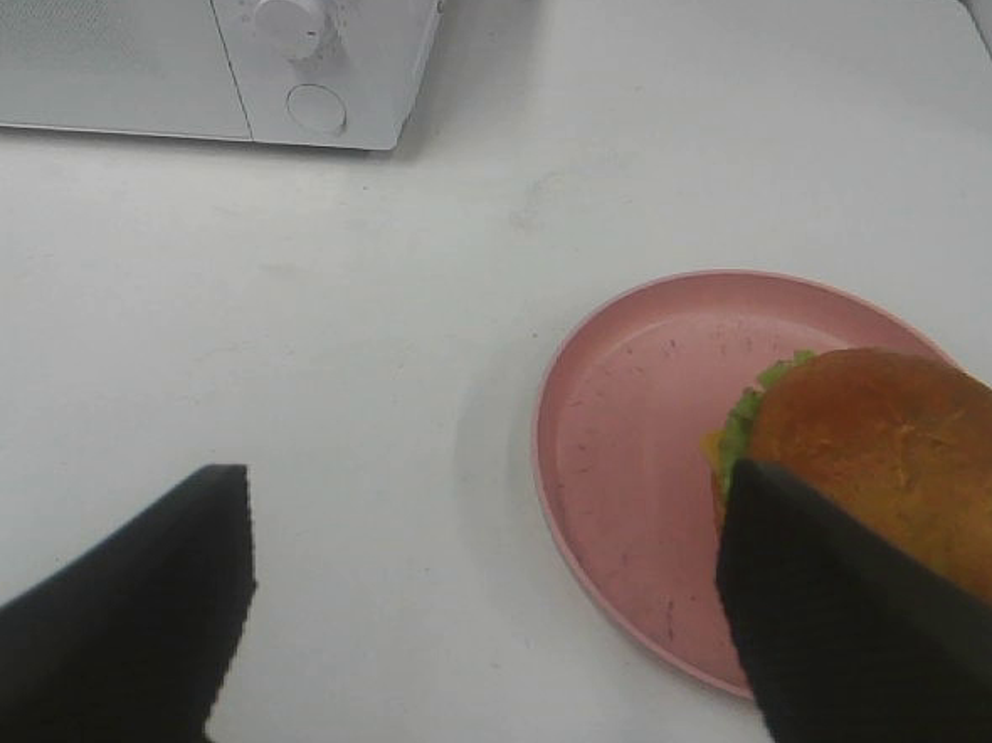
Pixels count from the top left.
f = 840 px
Q1. Approach-axis distance from fingertips to the burger at 895,459, please.
A1. approx. 14.1 cm

Q2. Work out how far the gripper fingertips are from the pink plate at 638,422.
A2. approx. 29.7 cm

Q3. In the photo, does the burger at 895,459 appear to the left of the hand? Reply YES or NO.
A3. NO

